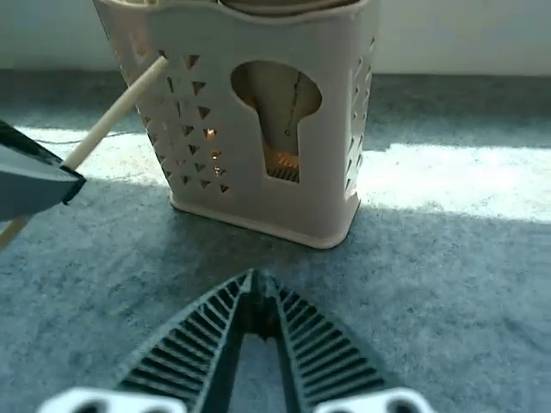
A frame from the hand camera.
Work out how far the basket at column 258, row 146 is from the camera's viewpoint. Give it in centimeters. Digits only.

22.4

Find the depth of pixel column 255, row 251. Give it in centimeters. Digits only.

27.1

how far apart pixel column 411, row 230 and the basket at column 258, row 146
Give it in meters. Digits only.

0.129

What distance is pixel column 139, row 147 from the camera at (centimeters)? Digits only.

36.6

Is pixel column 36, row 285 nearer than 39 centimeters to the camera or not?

yep

